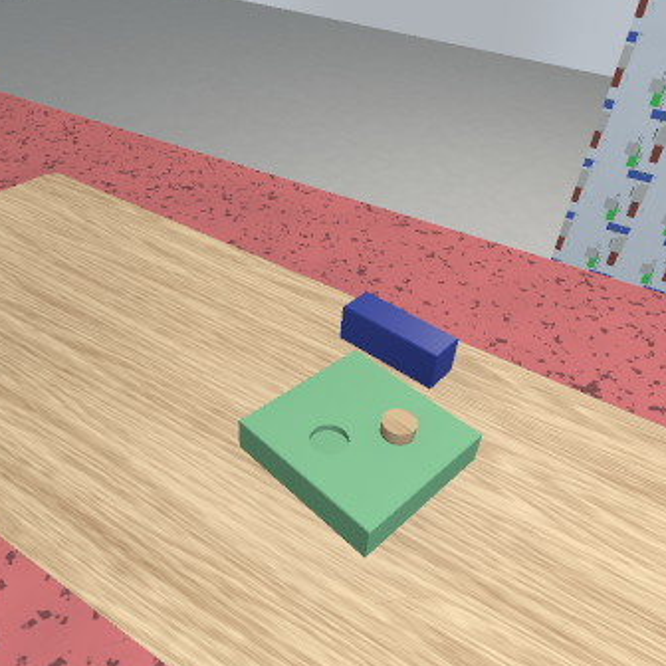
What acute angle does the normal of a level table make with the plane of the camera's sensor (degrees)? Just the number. 38
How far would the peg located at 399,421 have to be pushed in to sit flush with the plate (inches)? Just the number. 0.3
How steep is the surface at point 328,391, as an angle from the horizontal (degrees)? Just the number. 0
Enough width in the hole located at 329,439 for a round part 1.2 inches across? No
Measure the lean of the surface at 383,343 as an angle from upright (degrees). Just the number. 0
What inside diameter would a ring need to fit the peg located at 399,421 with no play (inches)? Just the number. 0.6
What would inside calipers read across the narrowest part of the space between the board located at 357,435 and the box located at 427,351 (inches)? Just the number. 0.7
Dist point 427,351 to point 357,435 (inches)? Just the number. 2.6
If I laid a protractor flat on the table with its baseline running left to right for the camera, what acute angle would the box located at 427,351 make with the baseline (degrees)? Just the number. 40
